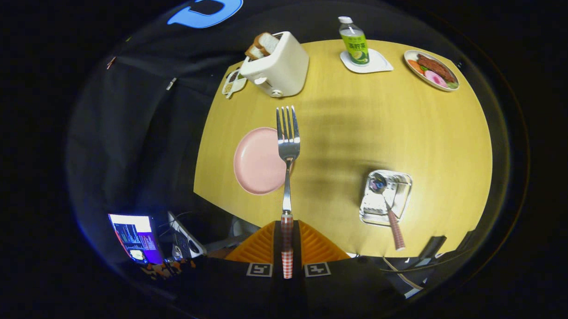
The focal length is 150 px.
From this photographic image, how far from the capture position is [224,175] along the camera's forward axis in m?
0.543

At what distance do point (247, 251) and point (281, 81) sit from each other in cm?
40.3

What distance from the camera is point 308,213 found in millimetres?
355

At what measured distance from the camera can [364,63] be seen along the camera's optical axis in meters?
0.300

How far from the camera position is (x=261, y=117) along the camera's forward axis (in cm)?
48.8

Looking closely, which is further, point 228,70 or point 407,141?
point 228,70

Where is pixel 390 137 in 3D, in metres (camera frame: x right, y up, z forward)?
(0.239, 0.060, 0.277)

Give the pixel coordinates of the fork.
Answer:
(288, 143)

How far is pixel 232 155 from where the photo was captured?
1.750ft

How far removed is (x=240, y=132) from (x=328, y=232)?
18.28 inches

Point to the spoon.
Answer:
(391, 214)

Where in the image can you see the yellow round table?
(359, 125)

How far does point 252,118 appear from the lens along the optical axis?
0.509m

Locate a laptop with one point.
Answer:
[136,237]

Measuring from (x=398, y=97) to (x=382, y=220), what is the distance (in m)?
0.341

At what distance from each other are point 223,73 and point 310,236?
1172 mm

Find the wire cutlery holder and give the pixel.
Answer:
(387, 195)

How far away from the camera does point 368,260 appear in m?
0.057

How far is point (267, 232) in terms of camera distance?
0.114 m

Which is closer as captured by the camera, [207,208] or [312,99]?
[312,99]

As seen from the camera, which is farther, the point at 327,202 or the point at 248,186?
the point at 248,186

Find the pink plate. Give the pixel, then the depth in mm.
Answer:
[257, 160], 457 mm

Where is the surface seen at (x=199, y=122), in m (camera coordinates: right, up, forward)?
(-0.643, 0.329, 0.998)
